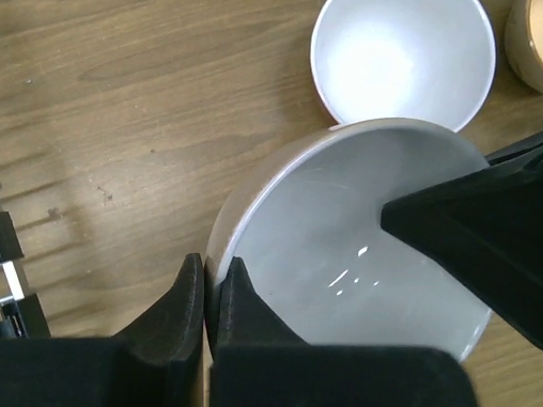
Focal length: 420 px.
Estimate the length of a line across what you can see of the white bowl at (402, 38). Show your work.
Real span ≈ 11.5 cm
Edge pixels: (312, 38), (493, 49)
Apparent span = √((493 - 312)² + (49 - 38)²) = 181 px
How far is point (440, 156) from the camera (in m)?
0.148
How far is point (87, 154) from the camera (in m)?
0.315
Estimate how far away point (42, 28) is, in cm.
30.9
